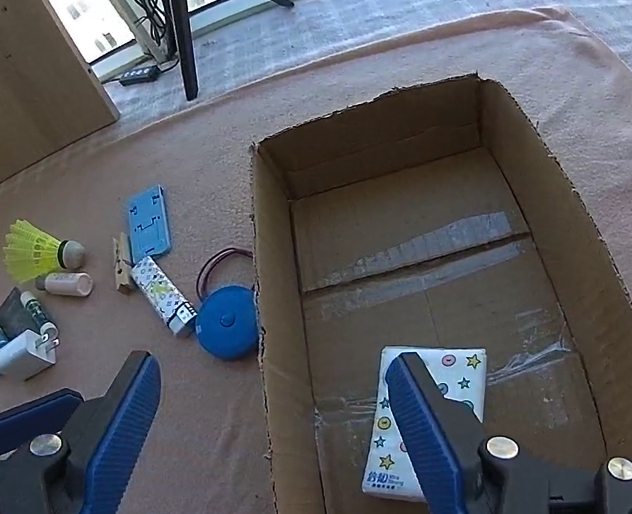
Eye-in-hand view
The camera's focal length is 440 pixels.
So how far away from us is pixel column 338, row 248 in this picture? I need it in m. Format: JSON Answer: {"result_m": 0.29}
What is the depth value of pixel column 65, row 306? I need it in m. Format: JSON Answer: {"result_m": 0.35}
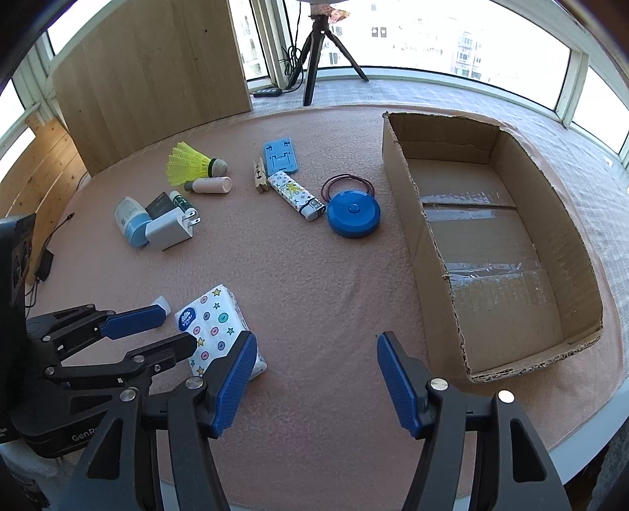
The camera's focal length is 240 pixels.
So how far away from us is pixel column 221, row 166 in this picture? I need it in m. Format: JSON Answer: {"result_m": 0.27}
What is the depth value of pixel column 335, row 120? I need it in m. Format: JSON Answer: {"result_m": 0.32}
